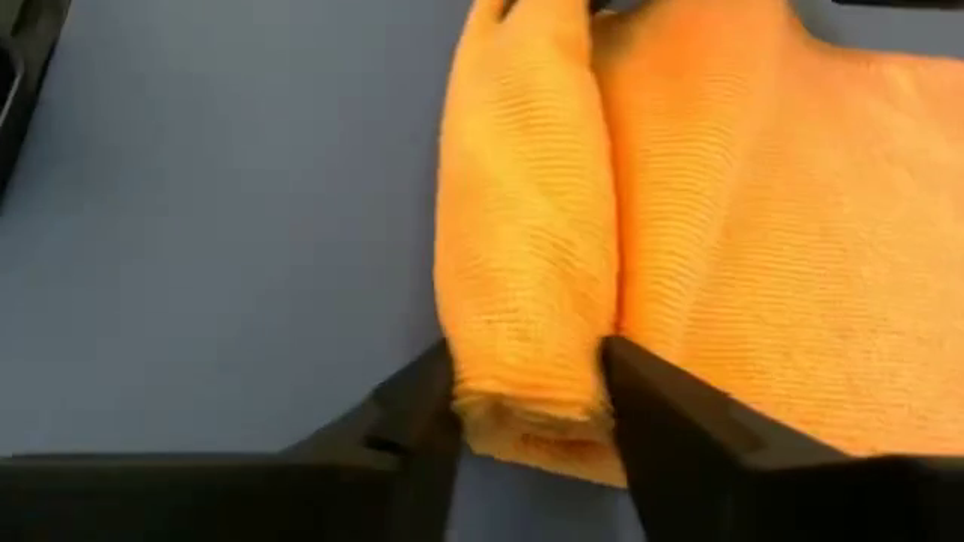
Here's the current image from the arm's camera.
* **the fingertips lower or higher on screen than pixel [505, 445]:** higher
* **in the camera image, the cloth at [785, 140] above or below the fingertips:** above
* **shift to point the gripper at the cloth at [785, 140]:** right 8.6 centimetres, up 4.1 centimetres
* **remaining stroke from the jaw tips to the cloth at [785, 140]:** 6.6 centimetres
